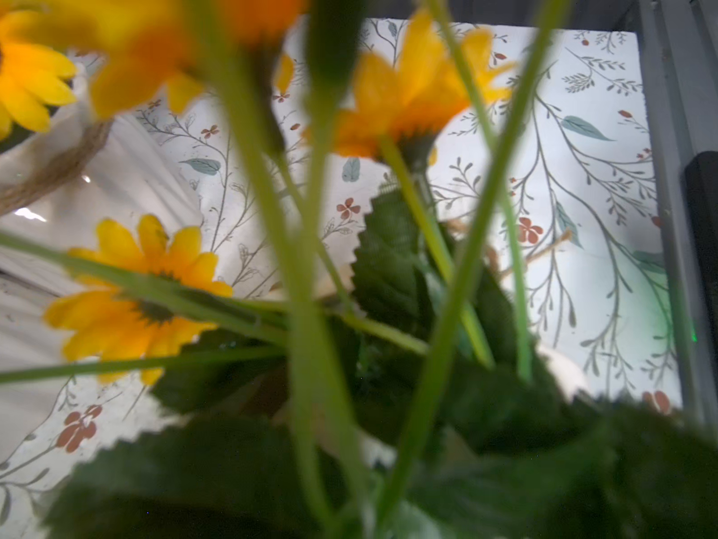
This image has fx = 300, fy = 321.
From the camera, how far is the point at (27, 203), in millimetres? 119 mm
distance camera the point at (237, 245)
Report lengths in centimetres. 18.3 cm
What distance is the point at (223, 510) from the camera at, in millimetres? 49 mm
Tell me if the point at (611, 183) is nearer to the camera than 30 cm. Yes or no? yes
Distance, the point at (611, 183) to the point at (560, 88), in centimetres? 8.9 cm
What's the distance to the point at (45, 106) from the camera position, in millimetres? 94 mm
